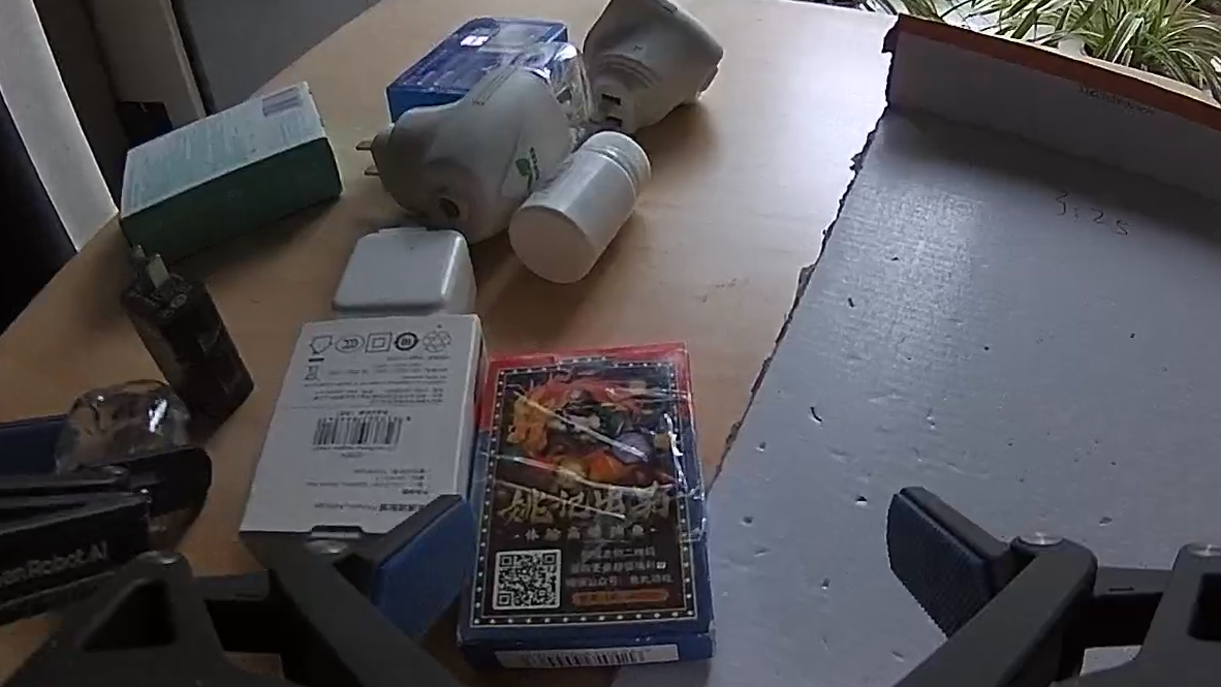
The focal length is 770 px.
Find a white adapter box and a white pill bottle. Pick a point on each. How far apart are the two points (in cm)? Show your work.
White adapter box: at (367, 422), depth ≈ 17.9 cm
White pill bottle: at (578, 205), depth ≈ 25.5 cm
Difference across the image ≈ 7.7 cm
Depth difference = 25.5 − 17.9 = 7.6 cm
Total distance = √(difference across the image² + depth difference²) = √(7.7² + 7.6²) = 10.8 cm
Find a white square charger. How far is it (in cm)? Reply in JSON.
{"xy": [408, 272], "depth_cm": 23.4}
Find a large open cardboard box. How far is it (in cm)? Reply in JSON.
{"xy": [1141, 318], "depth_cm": 25.1}
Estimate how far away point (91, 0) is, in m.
0.859
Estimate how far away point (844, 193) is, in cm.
30.9
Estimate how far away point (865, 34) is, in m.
0.431
